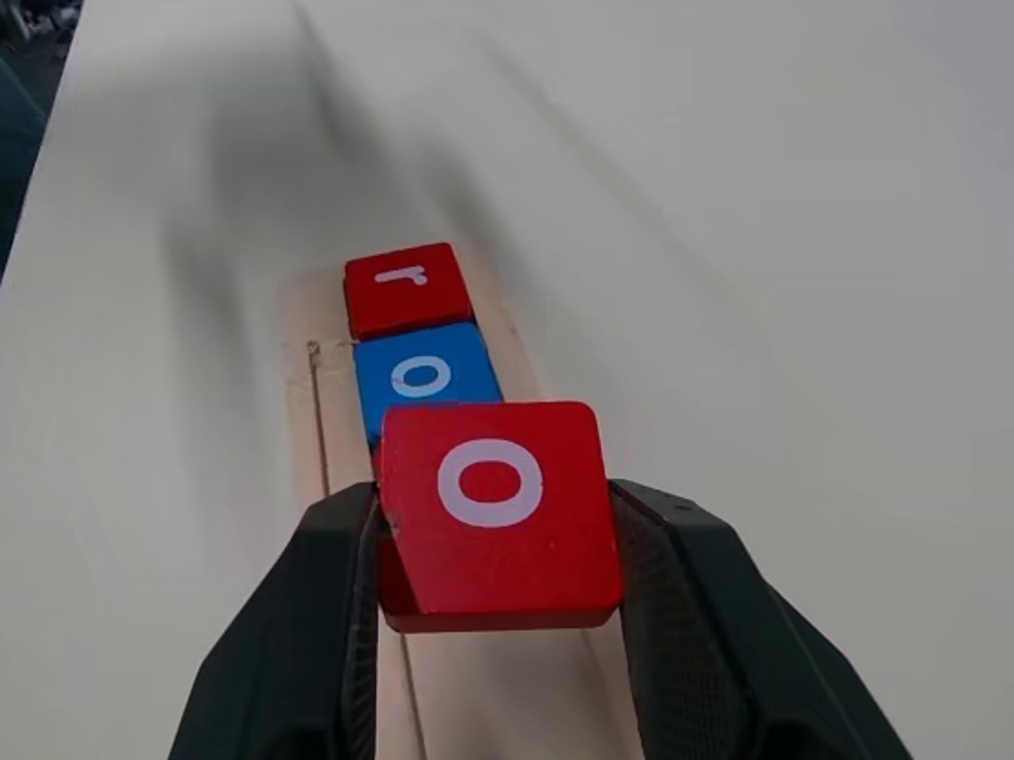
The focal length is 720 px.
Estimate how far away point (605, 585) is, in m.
0.090
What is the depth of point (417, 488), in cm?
9.9
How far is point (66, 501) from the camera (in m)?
0.175
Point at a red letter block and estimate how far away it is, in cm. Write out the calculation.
Position in the image: (496, 503)
Edges: (496, 403), (502, 630)
Size in pixels = √((502 - 496)² + (630 - 403)²) = 227 px
True size ≈ 3.2 cm
Distance = focal length × true size / size in pixels = 720 × 3.2 / 227 = 10.1 cm
